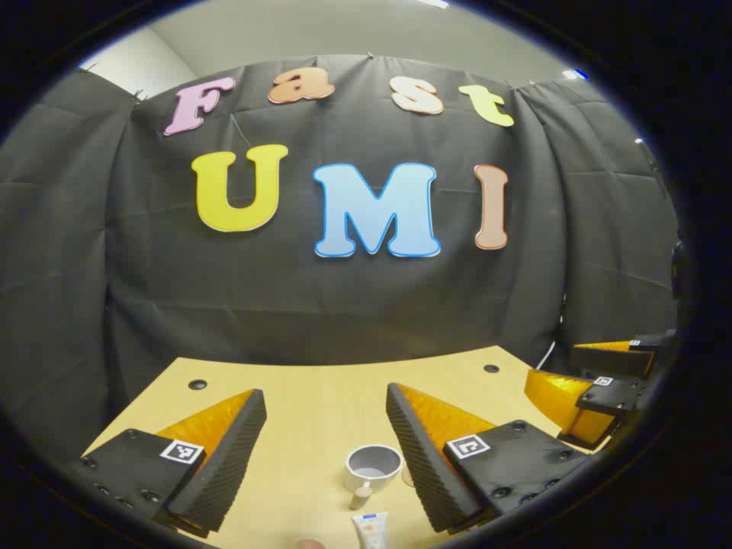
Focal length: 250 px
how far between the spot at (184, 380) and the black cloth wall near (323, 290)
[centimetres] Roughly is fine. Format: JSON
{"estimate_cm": 57}
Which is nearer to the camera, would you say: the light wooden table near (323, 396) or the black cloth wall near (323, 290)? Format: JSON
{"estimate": "light wooden table"}
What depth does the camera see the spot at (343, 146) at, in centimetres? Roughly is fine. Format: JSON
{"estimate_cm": 77}
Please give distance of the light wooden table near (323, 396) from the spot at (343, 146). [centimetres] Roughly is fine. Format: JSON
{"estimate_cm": 93}
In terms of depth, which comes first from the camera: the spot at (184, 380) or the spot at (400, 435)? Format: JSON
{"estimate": "spot at (400, 435)"}
